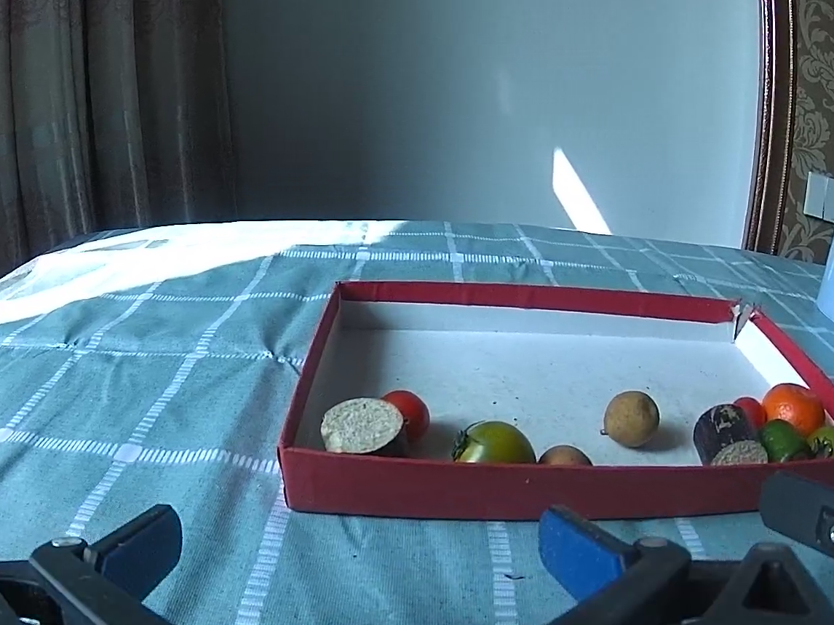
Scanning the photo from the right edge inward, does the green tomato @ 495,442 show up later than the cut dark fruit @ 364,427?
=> No
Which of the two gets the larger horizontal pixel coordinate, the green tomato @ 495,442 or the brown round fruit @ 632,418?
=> The brown round fruit
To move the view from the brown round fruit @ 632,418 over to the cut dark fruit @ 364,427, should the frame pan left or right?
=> Left
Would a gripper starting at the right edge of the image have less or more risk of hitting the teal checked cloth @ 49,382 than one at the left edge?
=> Less
